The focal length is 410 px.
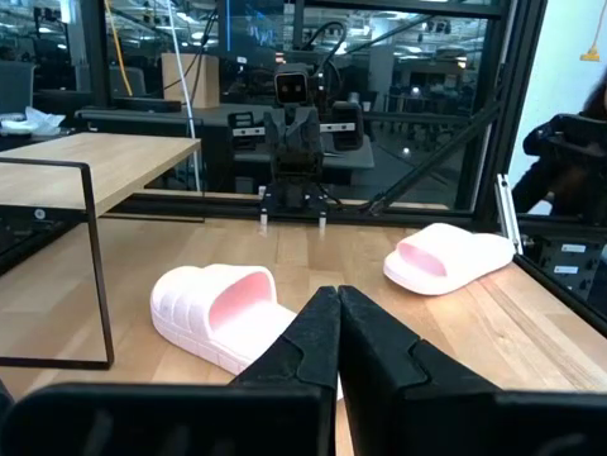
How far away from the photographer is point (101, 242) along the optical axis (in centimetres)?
61.3

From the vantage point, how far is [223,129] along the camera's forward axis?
1000 millimetres

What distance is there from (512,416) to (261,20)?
1.155 m

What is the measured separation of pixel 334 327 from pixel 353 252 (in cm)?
56.5

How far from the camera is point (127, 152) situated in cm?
52.6

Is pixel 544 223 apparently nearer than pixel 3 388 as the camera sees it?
No

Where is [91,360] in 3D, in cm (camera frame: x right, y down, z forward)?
(-19.0, 11.9, 36.2)

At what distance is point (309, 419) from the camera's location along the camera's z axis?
0.034 m

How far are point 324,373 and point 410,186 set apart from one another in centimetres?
71.2

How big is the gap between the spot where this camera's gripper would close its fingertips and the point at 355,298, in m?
0.016

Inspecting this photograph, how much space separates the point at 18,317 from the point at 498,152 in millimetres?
733

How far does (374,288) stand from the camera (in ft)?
1.735

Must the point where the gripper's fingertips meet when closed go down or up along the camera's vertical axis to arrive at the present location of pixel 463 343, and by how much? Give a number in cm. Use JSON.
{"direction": "down", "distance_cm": 9.9}

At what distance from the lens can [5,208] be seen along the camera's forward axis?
0.303 m

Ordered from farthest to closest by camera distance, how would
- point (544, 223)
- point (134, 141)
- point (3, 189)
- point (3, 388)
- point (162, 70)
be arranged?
point (162, 70)
point (544, 223)
point (134, 141)
point (3, 189)
point (3, 388)

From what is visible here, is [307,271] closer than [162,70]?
Yes

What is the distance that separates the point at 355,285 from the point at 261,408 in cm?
50.4

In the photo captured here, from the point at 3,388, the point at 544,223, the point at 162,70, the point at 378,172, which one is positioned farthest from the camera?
the point at 162,70

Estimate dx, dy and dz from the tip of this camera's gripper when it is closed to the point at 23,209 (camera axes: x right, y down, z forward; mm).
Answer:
(-220, -34, 194)

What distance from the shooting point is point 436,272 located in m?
0.525

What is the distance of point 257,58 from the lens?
106.0 centimetres

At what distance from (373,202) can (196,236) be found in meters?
0.324

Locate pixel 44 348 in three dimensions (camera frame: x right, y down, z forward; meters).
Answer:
(-0.238, 0.111, 0.370)

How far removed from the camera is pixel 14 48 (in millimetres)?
2813

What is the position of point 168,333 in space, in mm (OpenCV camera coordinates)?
(-129, 101, 388)

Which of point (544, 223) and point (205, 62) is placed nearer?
point (544, 223)

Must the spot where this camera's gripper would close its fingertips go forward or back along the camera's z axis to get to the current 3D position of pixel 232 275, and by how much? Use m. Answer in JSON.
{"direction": "forward", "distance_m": 0.285}
